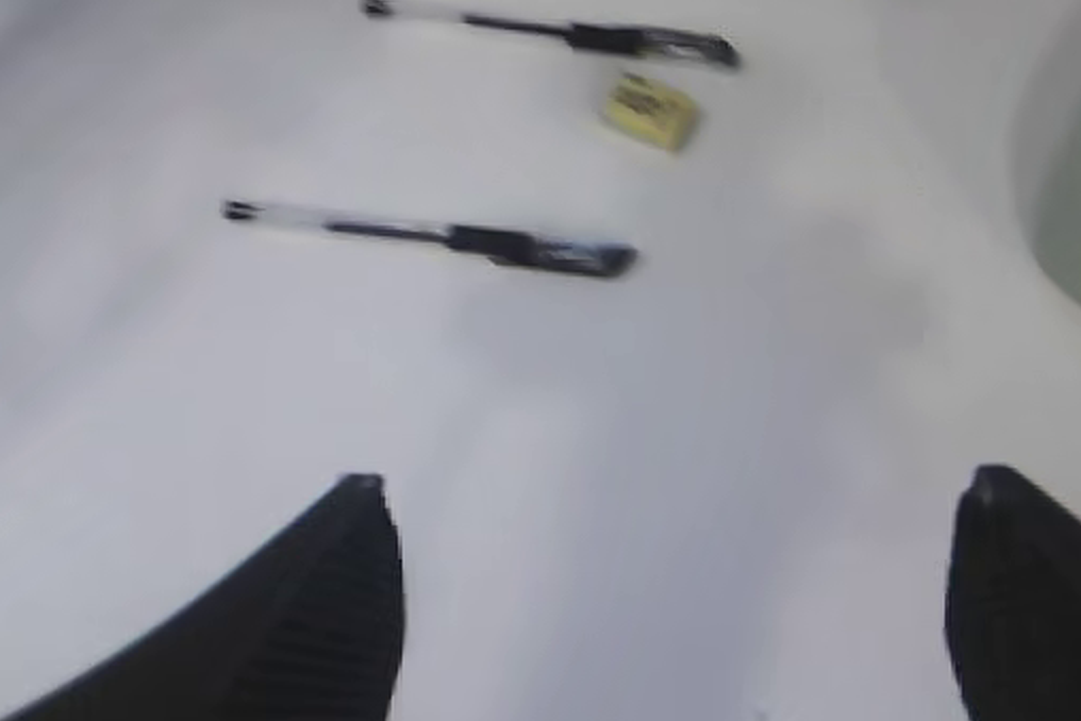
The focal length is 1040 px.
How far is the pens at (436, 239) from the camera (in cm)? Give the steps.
True size ≈ 15.5 cm
Edge pixels: (221, 212), (633, 264)
Size in the image = √((633 − 221)² + (264 − 212)²) = 415 px
Depth = focal length × true size ÷ size in the image = 1040 × 15.5 ÷ 415 = 38.8 cm
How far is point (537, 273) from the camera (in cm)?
39.0
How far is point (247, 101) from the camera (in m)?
0.41
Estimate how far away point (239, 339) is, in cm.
37.9
